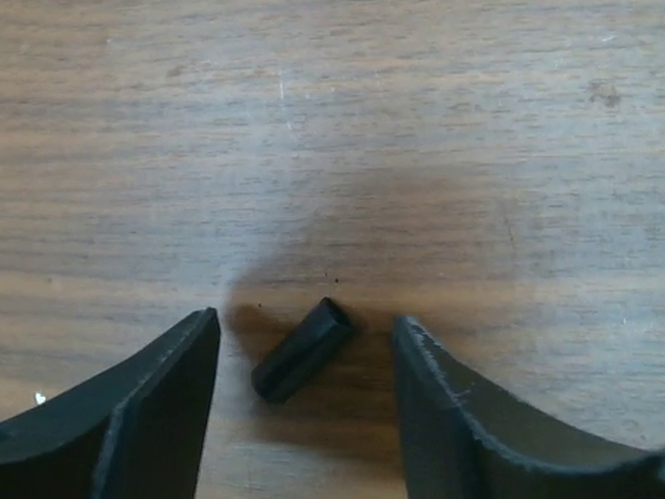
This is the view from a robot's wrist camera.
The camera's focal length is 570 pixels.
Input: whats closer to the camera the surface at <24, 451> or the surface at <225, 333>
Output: the surface at <24, 451>
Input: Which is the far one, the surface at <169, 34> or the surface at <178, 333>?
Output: The surface at <169, 34> is further.
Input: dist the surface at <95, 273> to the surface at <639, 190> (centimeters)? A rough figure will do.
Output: ~15 centimeters
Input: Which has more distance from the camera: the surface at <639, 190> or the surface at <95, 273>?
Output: Probably the surface at <95, 273>.
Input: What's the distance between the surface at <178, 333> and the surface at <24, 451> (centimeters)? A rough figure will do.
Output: Somewhere around 6 centimeters.
